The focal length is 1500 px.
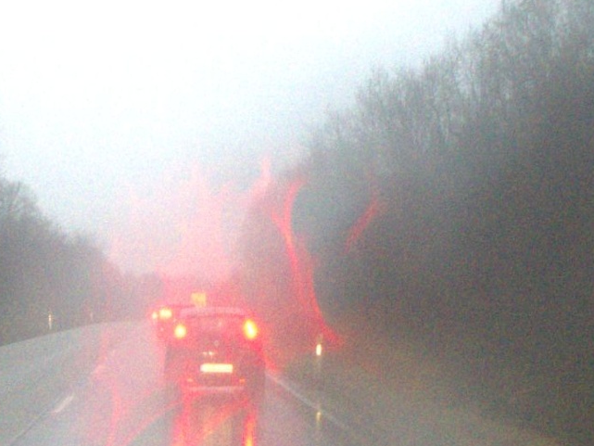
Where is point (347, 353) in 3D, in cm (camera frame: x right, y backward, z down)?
(105, -3108, 259)

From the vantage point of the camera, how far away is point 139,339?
2228 inches

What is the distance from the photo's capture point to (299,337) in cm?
3101

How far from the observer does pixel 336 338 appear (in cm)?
3099

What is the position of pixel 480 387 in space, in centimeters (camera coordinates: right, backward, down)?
(417, -3429, 356)

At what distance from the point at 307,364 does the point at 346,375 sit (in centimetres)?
82

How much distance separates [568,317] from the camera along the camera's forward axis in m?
24.6

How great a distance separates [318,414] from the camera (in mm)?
30952

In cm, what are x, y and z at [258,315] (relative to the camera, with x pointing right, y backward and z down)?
(-62, -2394, 142)

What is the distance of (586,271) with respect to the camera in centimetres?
2562

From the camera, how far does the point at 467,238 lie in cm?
3406

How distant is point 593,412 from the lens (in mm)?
23119

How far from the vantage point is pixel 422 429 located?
61.5 ft

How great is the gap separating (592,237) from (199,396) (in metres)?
6.68
